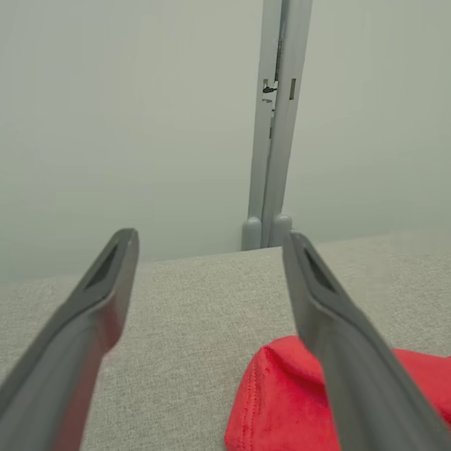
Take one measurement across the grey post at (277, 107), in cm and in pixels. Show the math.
Actual size: about 7.2 cm
Endpoints: (256, 105), (297, 110)
Size in pixels = sqrt((297 - 256)^2 + (110 - 105)^2) = 41 px
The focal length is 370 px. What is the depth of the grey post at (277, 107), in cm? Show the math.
Distance = focal length * actual size / size in pixels = 370 * 7.2 / 41 = 65.0 cm
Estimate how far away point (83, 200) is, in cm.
61.0
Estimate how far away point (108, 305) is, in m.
0.080
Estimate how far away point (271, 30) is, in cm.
54.5
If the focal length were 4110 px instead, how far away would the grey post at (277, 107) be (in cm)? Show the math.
Distance = focal length * actual size / size in pixels = 4110 * 7.2 / 41 = 721.8 cm
